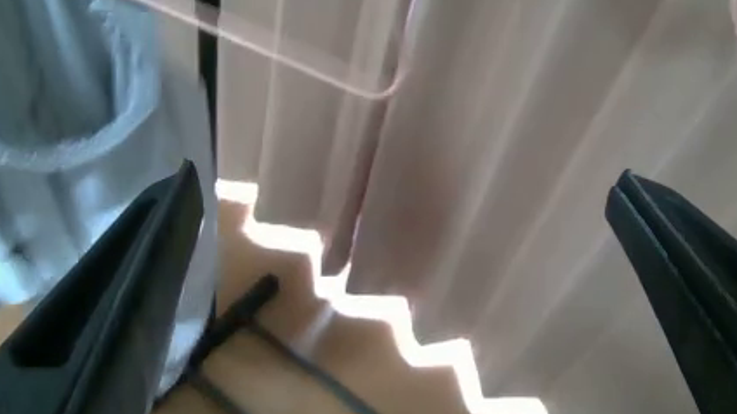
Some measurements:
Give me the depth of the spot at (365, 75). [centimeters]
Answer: Approx. 77.3 centimeters.
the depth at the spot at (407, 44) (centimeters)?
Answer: Approx. 69.6 centimeters.
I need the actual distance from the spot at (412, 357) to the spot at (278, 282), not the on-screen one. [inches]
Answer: Approx. 11.8 inches.
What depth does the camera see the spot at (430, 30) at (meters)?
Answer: Approx. 0.670 meters.
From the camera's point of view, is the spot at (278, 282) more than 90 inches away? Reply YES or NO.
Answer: NO.
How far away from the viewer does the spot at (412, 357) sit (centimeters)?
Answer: Approx. 106.9 centimeters.
